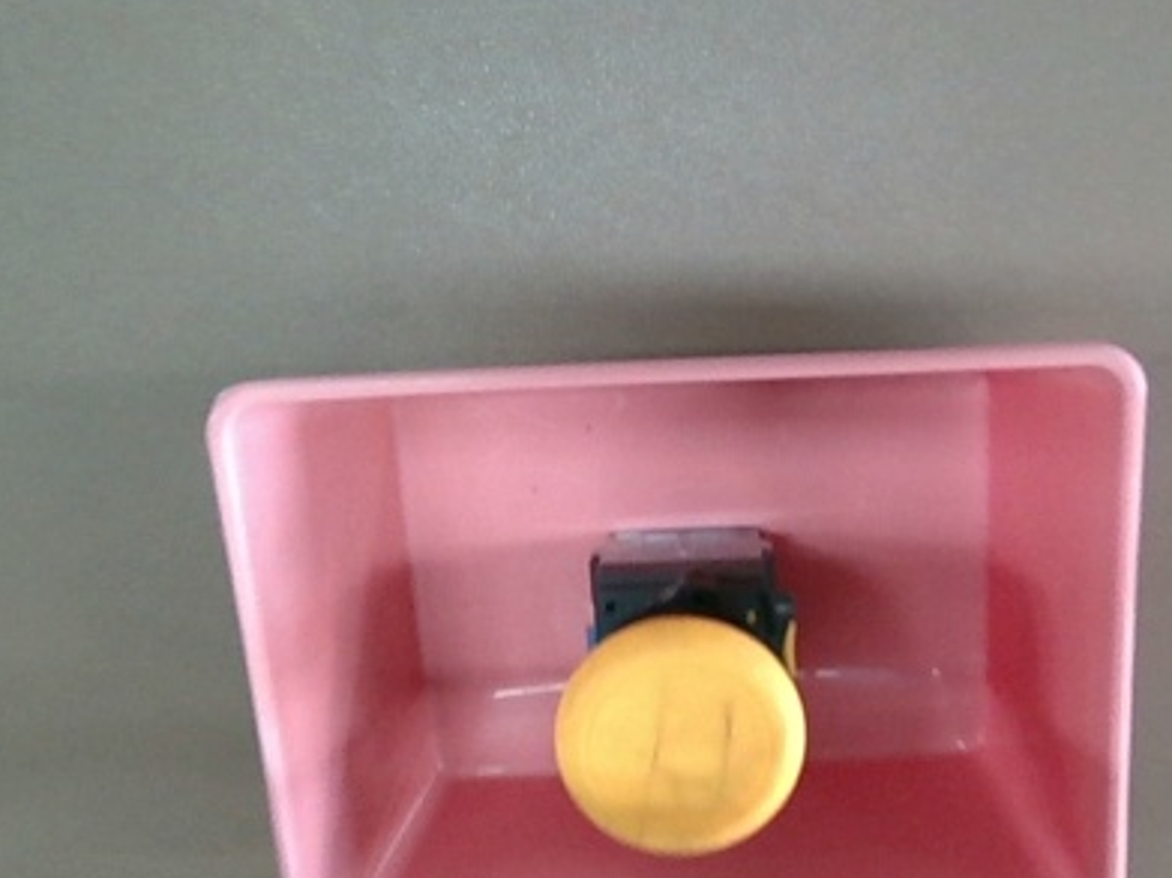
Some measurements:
How wide do my fingers need to spread to hold the yellow cap?
Around 39 mm
